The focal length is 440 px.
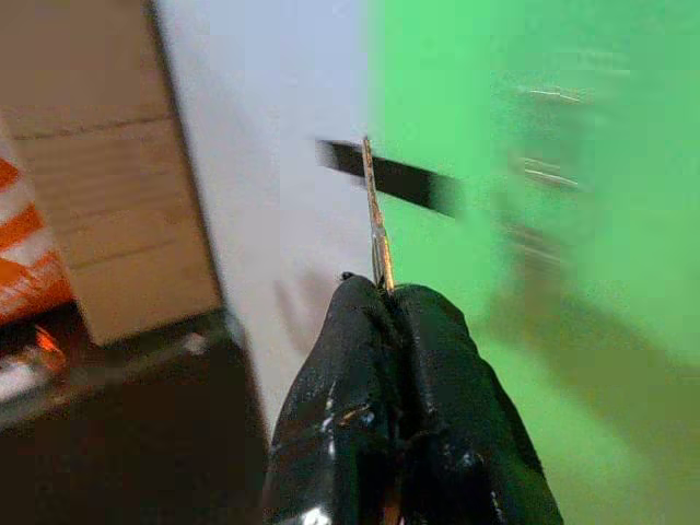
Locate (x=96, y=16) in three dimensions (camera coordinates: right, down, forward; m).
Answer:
(-0.266, -0.259, 0.467)

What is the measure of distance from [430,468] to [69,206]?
574mm

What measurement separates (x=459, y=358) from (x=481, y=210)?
0.579 feet

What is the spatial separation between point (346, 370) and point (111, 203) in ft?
1.83

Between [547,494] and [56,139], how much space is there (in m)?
0.57

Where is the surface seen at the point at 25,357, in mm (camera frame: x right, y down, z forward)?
(-418, 125, 572)

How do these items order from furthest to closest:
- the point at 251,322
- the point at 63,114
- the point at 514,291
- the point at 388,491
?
the point at 251,322 → the point at 63,114 → the point at 514,291 → the point at 388,491

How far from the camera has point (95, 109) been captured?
492 mm

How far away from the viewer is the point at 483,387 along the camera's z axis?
0.214ft

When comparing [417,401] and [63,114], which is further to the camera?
[63,114]

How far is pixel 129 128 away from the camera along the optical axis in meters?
0.52

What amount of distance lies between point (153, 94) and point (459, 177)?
0.43m

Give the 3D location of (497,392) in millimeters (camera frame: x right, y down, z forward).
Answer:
(23, 20, 68)

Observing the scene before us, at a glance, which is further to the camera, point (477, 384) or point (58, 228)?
point (58, 228)

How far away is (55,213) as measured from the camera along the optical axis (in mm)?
511

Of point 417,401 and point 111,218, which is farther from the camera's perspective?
point 111,218

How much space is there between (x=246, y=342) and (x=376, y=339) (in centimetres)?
60.5

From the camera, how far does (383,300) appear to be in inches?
3.58

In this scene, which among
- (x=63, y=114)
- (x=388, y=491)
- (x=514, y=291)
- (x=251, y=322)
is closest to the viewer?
(x=388, y=491)

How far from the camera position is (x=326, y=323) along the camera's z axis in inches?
3.19

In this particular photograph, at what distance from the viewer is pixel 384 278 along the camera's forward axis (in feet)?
0.33

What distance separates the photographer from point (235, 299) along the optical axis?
2.158ft

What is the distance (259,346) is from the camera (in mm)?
632
